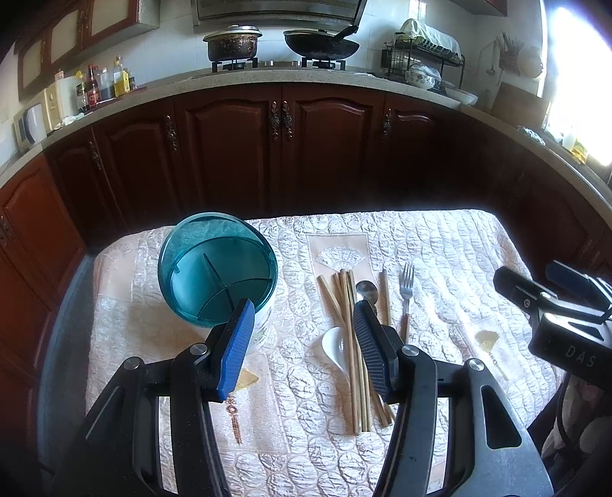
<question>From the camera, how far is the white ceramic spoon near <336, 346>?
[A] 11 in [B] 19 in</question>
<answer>A</answer>
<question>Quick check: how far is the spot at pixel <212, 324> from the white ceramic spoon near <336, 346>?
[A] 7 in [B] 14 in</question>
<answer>A</answer>
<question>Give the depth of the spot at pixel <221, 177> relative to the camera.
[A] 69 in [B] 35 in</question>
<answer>B</answer>
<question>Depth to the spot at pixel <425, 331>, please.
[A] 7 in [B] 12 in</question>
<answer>B</answer>
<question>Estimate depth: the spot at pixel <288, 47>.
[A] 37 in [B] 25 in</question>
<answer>A</answer>
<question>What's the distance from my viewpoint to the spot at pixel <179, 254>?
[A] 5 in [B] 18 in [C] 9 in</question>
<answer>C</answer>
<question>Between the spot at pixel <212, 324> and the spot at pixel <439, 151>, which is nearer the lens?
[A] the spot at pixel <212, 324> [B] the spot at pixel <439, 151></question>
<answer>A</answer>
